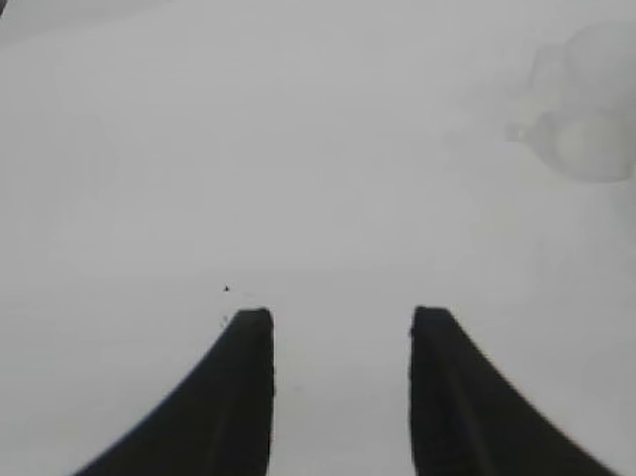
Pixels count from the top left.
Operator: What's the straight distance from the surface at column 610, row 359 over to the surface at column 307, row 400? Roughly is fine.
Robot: Looks like 0.16 m.
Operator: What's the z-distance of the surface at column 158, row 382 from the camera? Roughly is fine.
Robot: The camera is 0.42 m from the surface at column 158, row 382.
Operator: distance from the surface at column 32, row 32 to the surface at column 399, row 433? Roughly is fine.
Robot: It comes to 0.45 m.
